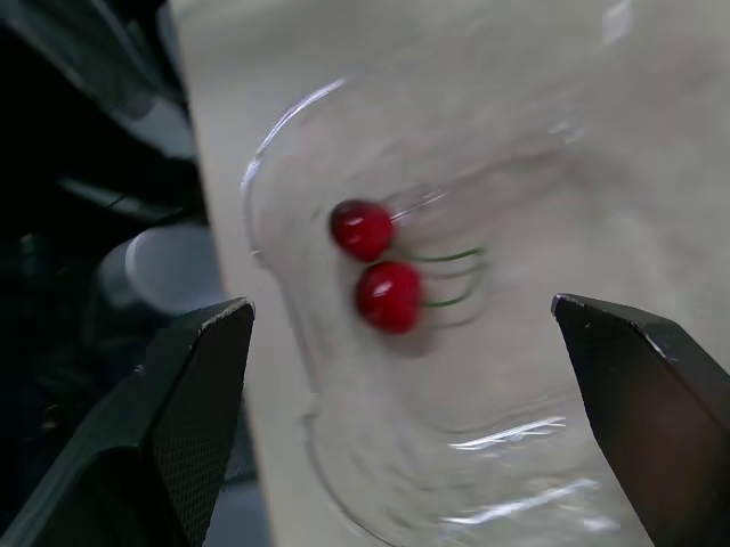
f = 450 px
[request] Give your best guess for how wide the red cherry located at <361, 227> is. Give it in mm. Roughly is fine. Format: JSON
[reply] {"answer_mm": 28}
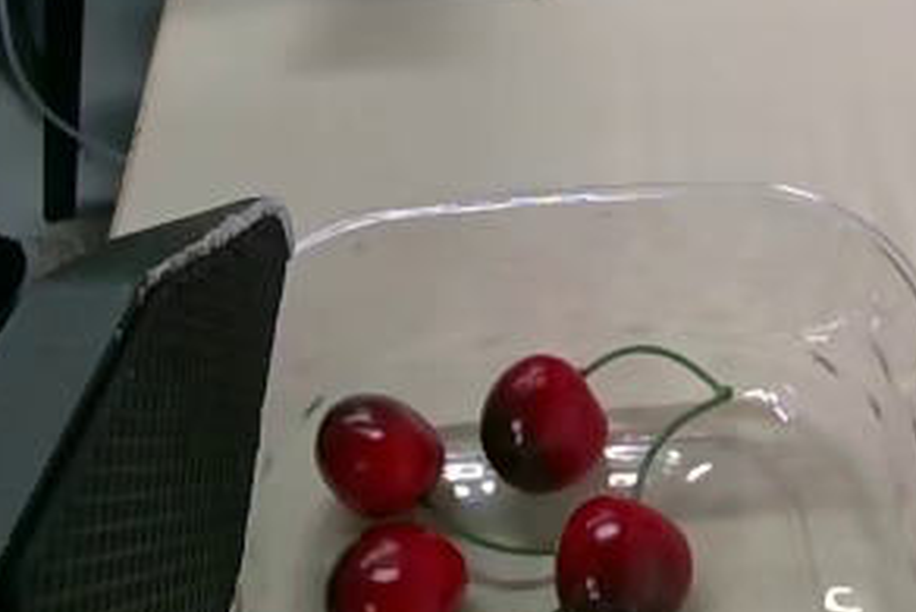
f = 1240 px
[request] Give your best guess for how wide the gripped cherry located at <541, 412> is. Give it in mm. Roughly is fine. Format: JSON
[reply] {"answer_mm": 28}
